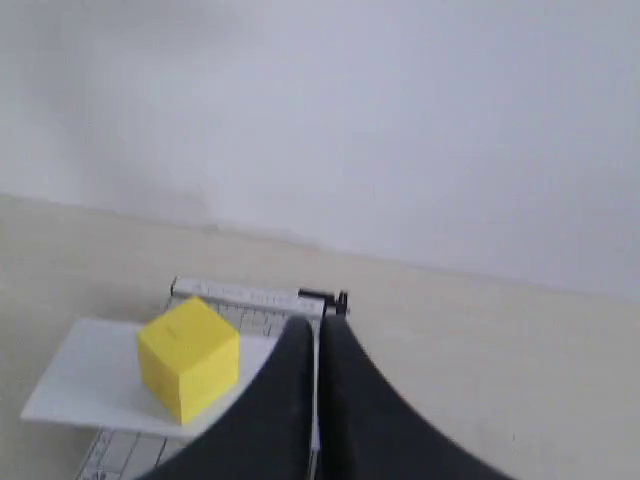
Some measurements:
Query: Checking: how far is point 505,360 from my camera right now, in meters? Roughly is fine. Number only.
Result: 0.54
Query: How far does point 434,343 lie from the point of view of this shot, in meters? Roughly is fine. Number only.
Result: 0.55
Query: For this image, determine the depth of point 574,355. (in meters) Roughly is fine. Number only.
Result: 0.56
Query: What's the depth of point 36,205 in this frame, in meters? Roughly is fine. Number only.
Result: 0.70
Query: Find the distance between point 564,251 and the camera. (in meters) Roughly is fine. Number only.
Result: 0.61
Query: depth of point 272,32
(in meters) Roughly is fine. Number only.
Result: 0.51
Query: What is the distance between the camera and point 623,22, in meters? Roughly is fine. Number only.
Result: 0.46
